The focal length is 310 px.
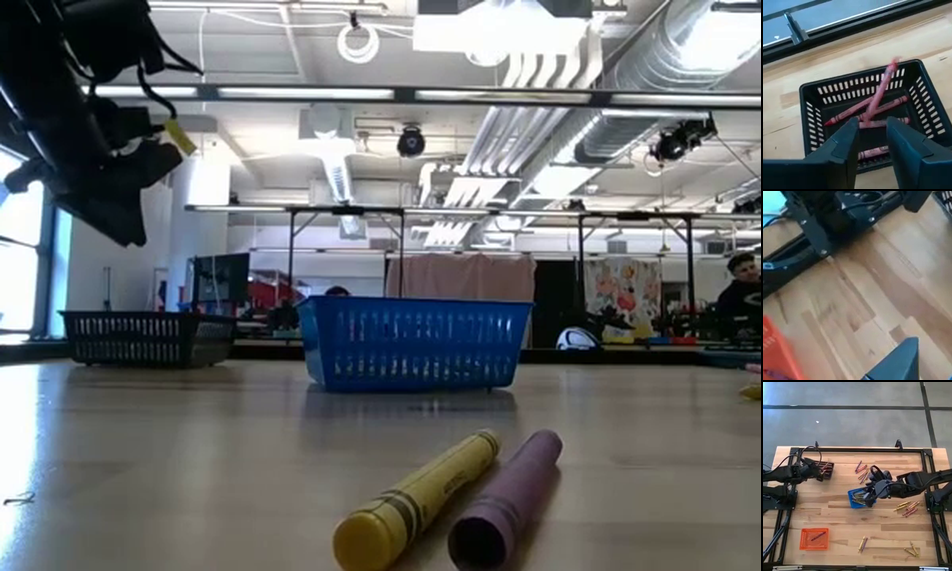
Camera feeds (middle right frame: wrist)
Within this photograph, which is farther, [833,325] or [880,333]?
[833,325]

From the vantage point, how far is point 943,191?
51.6cm

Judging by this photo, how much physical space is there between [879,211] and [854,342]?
26.6 centimetres

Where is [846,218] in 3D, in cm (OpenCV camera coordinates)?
(-1.7, -12.3, 58.9)

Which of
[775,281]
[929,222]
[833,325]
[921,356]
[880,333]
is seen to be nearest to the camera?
[921,356]

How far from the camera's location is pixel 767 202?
7.457ft

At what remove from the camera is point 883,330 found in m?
0.48

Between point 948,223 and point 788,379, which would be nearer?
point 788,379

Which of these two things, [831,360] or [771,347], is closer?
[831,360]

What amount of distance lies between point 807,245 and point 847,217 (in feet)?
0.34

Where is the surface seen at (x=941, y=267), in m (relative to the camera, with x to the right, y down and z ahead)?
(0.139, -0.030, 0.494)

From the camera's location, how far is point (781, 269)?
0.59 m

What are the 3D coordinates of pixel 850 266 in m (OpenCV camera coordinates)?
(-0.010, -0.034, 0.578)

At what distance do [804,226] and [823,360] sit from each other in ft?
0.90

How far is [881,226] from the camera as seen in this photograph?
60.3cm

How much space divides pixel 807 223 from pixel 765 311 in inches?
7.20

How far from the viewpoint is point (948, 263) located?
1.615ft

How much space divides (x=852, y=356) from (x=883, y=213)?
289 mm

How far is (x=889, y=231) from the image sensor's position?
586mm

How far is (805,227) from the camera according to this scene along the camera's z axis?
63.7 centimetres

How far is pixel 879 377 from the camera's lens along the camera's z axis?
0.07 m

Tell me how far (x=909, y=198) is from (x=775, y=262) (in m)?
0.33

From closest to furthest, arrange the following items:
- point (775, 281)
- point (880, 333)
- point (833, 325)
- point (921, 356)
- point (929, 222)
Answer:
point (921, 356)
point (880, 333)
point (833, 325)
point (929, 222)
point (775, 281)
